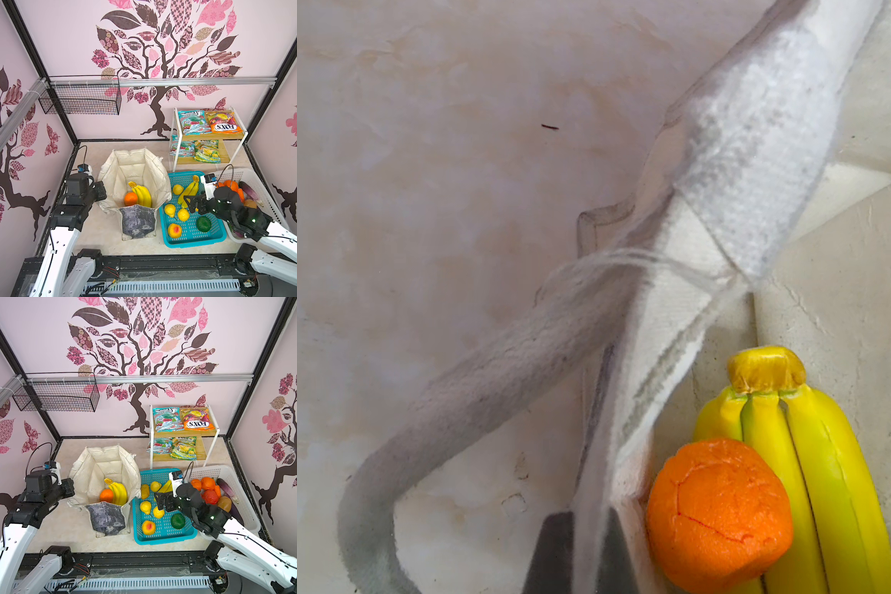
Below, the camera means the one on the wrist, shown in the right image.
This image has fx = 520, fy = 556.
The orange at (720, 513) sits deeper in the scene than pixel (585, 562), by 0.183 metres.
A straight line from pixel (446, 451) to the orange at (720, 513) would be 0.197 metres long.
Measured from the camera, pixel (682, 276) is 0.085 metres away.
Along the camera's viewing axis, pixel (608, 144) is 0.404 metres out.
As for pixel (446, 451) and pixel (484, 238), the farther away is pixel (484, 238).
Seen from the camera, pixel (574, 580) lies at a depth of 0.077 metres.
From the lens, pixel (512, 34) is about 0.411 metres away.
